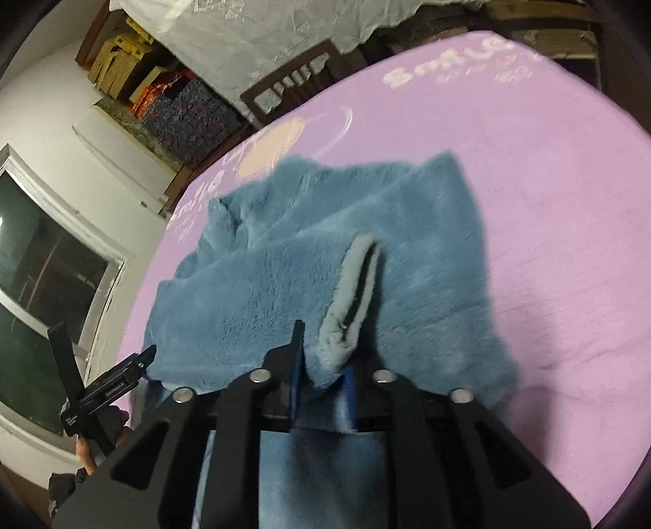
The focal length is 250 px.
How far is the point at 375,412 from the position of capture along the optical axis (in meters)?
0.07

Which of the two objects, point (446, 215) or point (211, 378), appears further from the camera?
point (211, 378)

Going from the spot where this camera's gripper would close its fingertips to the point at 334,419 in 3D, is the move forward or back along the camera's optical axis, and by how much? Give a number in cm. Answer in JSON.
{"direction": "back", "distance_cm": 3.4}

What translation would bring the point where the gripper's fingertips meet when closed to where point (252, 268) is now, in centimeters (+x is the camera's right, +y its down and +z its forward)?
(-4.8, -3.5, 3.4)

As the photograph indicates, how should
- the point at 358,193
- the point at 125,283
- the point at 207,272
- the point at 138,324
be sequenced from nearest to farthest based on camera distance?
the point at 358,193, the point at 207,272, the point at 138,324, the point at 125,283

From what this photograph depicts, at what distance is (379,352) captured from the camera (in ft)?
0.32

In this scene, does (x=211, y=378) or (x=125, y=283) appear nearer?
(x=211, y=378)

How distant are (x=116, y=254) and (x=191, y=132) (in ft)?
2.54

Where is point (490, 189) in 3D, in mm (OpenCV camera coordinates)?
(112, -52, 133)

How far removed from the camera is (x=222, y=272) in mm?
186

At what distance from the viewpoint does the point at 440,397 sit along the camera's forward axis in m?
0.07

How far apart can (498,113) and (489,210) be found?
0.13 metres

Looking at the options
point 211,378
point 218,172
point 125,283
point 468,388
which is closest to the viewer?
point 468,388

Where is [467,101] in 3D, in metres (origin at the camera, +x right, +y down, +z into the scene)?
(0.154, -0.176, 0.188)

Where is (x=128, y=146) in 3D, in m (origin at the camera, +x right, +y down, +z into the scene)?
(-1.088, -0.681, 0.968)

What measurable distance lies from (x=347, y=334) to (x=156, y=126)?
1600mm

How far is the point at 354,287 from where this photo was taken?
0.11 metres

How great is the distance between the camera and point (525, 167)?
0.400 feet

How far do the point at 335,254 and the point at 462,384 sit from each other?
0.09 metres

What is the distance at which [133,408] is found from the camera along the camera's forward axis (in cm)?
24.6

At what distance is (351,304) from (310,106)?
0.44 metres

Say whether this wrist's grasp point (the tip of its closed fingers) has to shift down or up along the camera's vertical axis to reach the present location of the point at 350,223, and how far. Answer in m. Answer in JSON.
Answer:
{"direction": "up", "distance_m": 0.063}

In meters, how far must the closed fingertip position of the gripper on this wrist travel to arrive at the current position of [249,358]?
0.04

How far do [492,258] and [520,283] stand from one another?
0.88 inches

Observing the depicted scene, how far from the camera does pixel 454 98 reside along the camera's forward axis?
0.20 metres

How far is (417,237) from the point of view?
0.12 metres

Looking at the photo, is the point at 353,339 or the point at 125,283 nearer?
the point at 353,339
